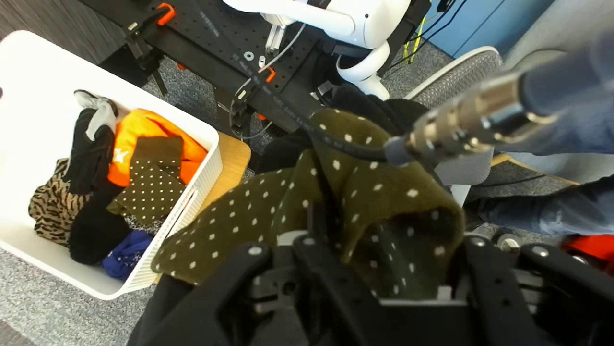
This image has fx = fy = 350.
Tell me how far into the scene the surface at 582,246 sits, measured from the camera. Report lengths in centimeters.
160.7 cm.
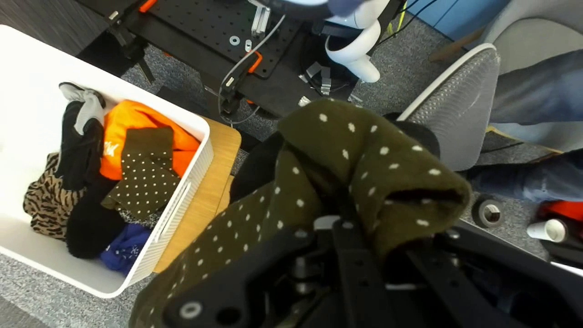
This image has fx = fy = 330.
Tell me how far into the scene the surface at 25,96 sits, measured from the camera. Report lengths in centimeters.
62.6 cm.
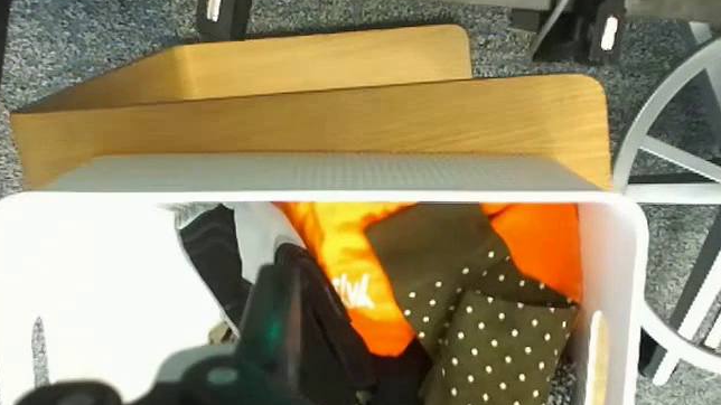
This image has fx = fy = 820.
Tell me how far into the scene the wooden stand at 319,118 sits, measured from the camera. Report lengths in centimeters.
62.0 cm.
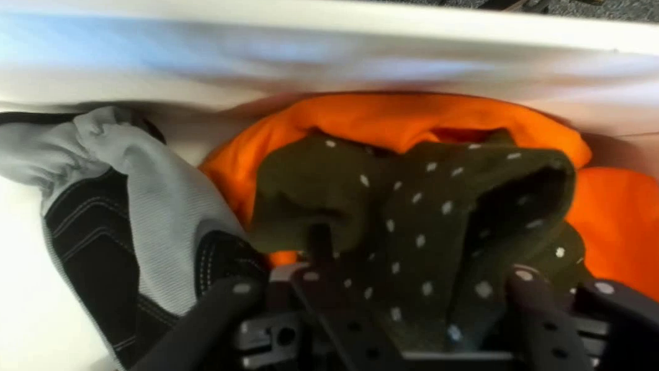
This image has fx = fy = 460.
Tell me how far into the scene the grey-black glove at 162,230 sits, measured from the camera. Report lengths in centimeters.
18.6 cm.
